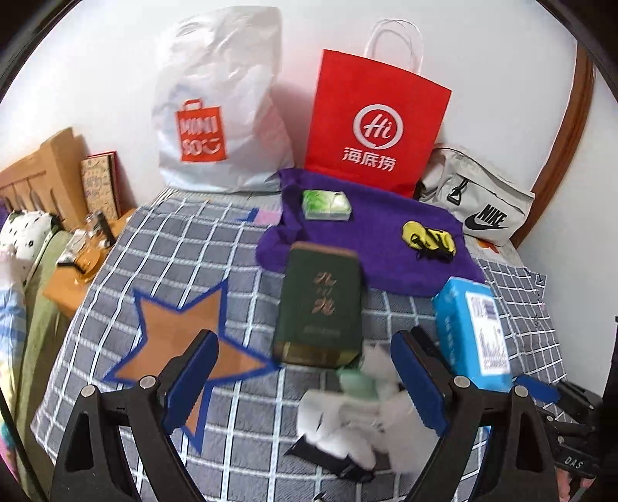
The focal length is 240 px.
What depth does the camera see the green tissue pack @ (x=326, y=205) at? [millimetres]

I'd estimate 375mm.

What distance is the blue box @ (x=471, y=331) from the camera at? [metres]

Roughly 0.221m from the viewpoint.

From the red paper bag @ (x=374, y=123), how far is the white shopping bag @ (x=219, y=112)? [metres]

Roughly 0.245m in a straight line.

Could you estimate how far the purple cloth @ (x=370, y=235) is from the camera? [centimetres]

Approximately 37.9cm.

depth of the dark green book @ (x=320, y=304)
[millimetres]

The dark green book @ (x=320, y=304) sits about 213mm away.

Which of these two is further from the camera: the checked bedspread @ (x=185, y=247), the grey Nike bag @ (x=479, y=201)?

The grey Nike bag, it's more distant.

